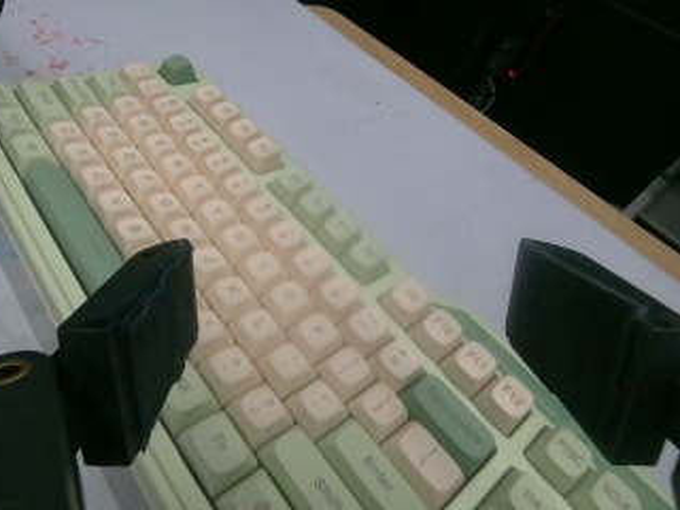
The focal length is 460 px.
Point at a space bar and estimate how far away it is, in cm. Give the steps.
Pixel: (79, 236)
Endpoints: (54, 234), (90, 212)
Size in pixels = sqrt((90 - 54)^2 + (234 - 212)^2) = 42 px
Actual size: about 1.7 cm
Distance from the camera = focal length * actual size / size in pixels = 460 * 1.7 / 42 = 18.6 cm
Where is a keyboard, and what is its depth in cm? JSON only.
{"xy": [355, 400], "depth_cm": 17.1}
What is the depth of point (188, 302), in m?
0.095
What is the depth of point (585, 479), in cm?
16.7
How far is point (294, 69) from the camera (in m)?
0.425
